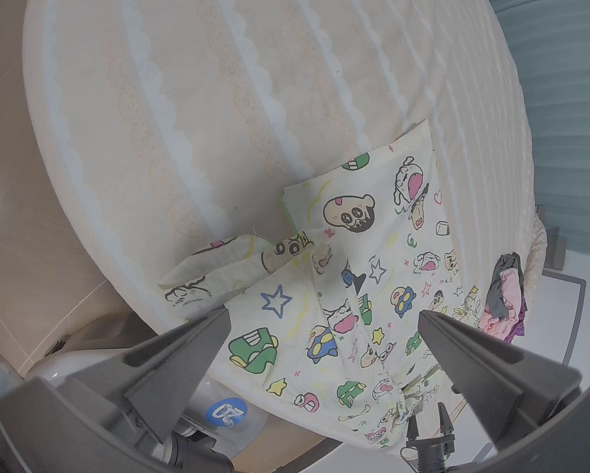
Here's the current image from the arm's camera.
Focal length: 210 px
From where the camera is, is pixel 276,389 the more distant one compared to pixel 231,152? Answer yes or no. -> Yes.
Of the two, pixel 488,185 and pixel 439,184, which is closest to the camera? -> Pretty sure it's pixel 439,184.
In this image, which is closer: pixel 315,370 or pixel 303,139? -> Pretty sure it's pixel 303,139.
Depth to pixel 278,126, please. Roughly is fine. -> The depth is 15 centimetres.
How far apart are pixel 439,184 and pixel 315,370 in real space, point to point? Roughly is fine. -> Around 29 centimetres, point to point.
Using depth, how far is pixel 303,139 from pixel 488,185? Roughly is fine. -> The distance is about 45 centimetres.
